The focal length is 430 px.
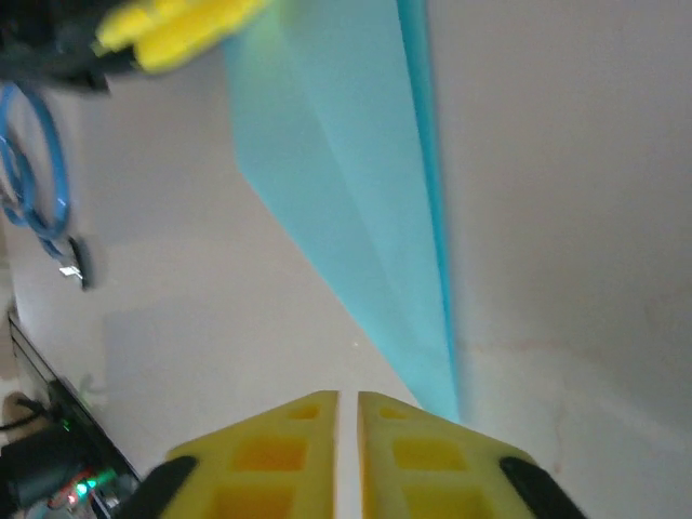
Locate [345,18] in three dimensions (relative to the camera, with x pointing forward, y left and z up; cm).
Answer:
(13.3, 0.0, 7.6)

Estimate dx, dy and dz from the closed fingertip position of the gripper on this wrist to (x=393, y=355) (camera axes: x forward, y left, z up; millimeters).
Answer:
(50, -15, 1)

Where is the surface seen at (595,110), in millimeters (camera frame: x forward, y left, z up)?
(93, -56, 33)

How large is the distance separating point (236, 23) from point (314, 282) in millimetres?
97

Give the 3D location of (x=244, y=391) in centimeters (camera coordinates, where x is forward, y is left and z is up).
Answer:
(21.3, 5.0, -6.7)

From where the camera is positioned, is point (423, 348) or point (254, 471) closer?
point (254, 471)

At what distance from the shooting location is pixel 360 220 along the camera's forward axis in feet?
0.47

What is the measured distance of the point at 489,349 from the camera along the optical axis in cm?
12.0

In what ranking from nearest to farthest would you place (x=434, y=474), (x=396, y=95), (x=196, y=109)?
(x=434, y=474) < (x=396, y=95) < (x=196, y=109)

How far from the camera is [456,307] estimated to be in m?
0.12

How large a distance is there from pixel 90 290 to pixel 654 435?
380 mm

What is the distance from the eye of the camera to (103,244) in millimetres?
313

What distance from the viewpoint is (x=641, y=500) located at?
0.329ft

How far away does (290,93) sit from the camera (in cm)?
15.5

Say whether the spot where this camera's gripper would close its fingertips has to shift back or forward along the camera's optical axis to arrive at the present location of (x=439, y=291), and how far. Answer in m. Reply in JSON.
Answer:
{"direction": "forward", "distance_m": 0.034}

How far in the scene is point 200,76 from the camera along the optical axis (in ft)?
0.63

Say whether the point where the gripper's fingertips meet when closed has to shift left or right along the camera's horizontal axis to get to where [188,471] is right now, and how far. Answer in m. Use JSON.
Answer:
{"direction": "left", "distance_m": 0.024}

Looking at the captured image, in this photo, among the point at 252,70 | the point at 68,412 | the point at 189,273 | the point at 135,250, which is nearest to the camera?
the point at 252,70

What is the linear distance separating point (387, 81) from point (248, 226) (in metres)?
0.09

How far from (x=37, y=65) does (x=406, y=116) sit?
0.10m

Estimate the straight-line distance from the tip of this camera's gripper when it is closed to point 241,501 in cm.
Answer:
3.8

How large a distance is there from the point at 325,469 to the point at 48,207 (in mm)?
424

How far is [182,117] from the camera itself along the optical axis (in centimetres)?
20.8

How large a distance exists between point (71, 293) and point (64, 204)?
0.09 meters

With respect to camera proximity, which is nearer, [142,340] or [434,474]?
[434,474]

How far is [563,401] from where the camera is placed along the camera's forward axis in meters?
0.11

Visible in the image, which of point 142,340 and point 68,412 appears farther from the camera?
point 68,412
